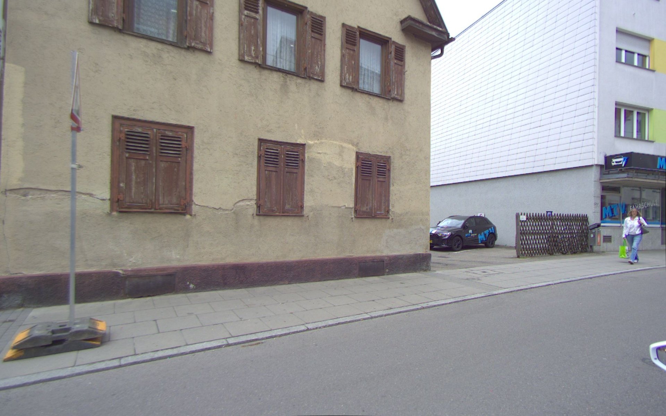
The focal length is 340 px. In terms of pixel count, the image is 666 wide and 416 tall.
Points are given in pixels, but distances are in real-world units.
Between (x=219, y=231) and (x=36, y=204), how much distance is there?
2.55 meters

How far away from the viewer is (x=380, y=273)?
7941 mm

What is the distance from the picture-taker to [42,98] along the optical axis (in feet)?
16.1

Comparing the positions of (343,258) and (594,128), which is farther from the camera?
(594,128)

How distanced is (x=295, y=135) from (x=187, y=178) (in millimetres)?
2211

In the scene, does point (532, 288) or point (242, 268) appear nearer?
point (242, 268)

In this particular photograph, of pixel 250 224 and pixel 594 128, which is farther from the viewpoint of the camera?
pixel 594 128

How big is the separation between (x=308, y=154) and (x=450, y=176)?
57.0ft

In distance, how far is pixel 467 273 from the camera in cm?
828

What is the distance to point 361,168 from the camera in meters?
7.74

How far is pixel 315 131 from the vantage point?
708 cm

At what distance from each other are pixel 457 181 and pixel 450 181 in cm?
68

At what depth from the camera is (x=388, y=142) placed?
8135 millimetres

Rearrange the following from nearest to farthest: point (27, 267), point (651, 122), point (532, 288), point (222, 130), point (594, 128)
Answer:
1. point (27, 267)
2. point (222, 130)
3. point (532, 288)
4. point (594, 128)
5. point (651, 122)

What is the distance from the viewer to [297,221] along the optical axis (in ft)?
22.7

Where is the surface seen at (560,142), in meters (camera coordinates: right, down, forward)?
(10.00, -2.89, 15.16)

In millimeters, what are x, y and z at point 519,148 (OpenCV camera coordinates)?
(9326, -3040, 17283)

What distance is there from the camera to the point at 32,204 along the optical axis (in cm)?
485

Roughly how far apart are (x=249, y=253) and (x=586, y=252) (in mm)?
12556

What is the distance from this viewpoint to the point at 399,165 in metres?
8.29

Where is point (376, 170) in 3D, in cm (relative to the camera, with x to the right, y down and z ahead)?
(96, -90, 792)

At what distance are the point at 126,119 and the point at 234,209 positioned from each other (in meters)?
2.17

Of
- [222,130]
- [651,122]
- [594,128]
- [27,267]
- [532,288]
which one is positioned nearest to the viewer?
[27,267]
